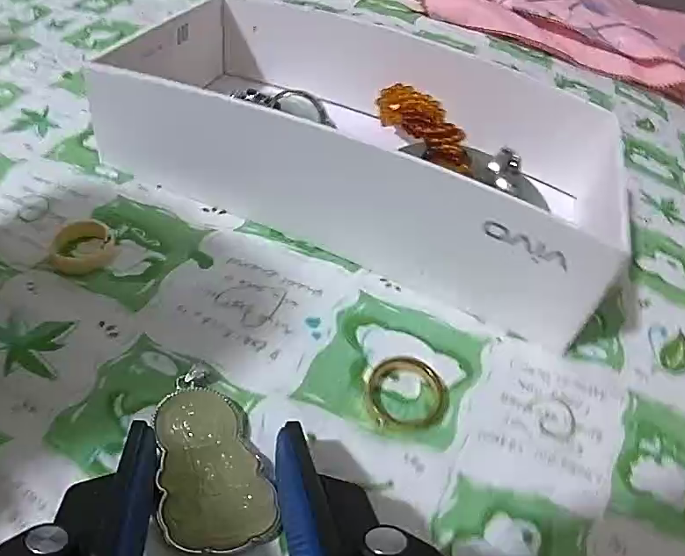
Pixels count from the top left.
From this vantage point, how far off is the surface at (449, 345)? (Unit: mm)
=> 160 millimeters.
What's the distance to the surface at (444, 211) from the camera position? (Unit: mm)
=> 151 millimeters.
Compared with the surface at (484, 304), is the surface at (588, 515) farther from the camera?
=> No.
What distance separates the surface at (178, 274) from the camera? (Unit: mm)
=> 163 millimeters.
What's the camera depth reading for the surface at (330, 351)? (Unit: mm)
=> 152 millimeters.
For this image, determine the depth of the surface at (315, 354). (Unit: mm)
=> 150 millimeters.
